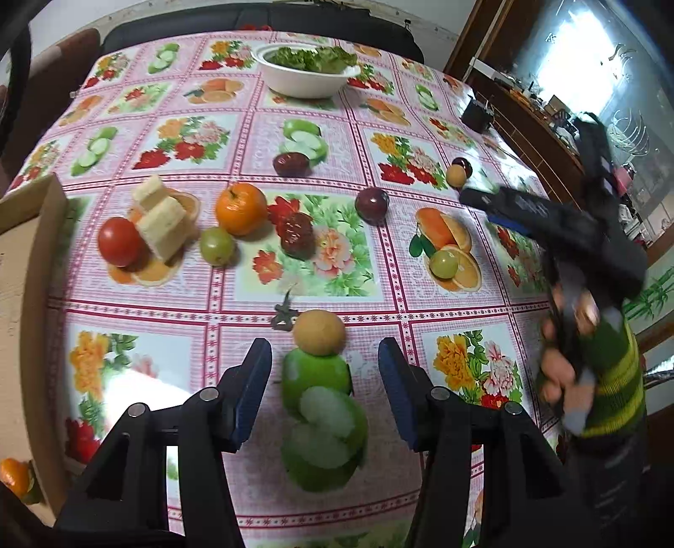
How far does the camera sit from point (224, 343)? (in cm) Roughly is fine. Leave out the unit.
14
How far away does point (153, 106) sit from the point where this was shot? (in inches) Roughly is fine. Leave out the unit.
9
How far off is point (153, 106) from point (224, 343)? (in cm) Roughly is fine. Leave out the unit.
32
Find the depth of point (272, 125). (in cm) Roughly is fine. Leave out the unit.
24
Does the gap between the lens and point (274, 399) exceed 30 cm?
No.
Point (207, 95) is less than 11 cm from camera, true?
No.
